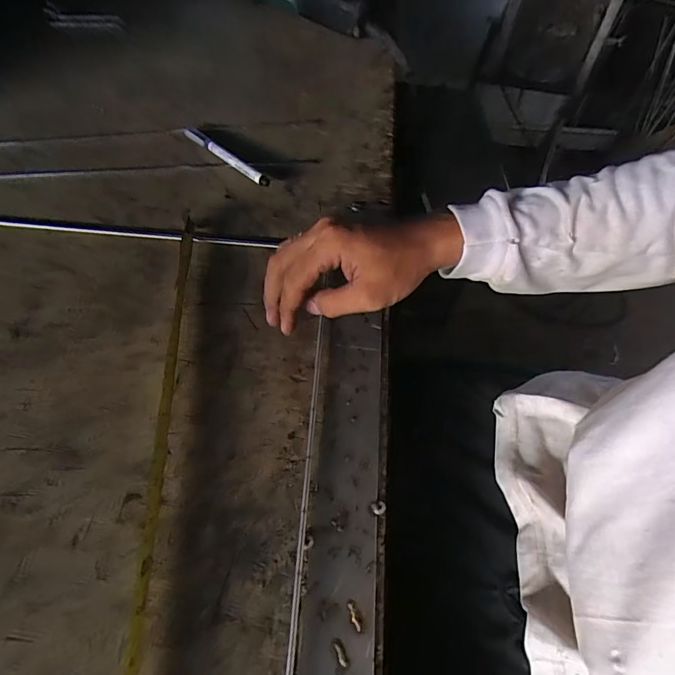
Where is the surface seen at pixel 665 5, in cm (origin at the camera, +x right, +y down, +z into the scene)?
(111.7, -113.4, 149.0)

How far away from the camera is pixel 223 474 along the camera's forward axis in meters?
0.327

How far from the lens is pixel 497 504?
0.357 metres

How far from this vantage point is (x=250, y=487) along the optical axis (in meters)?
0.323

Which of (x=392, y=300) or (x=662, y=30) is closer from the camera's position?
(x=392, y=300)

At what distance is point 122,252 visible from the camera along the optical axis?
0.427m

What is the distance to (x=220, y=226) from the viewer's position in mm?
454

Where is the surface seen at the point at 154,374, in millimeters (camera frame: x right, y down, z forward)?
(-152, 31, 362)

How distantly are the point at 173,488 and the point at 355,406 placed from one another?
0.491ft

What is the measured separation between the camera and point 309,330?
1.275 feet

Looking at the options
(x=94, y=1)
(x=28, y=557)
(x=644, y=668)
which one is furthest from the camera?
(x=94, y=1)

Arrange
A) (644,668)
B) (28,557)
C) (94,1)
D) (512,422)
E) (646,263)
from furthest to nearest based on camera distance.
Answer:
(94,1)
(512,422)
(646,263)
(28,557)
(644,668)

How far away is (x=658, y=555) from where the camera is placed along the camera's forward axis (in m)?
0.228

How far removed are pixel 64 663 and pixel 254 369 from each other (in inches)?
8.71

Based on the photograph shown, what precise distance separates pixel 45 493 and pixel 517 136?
1.902 m

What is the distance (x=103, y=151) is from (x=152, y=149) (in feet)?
0.177

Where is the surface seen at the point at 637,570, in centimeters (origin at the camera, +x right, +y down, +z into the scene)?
(16.0, 12.5, 23.4)

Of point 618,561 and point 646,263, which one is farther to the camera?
point 646,263

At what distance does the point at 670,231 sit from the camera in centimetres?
30.5

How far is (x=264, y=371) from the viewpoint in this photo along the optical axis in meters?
0.370

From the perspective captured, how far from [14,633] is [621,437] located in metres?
0.386

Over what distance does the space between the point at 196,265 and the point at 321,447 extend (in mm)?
214

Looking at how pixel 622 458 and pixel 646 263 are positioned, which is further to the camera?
pixel 646 263
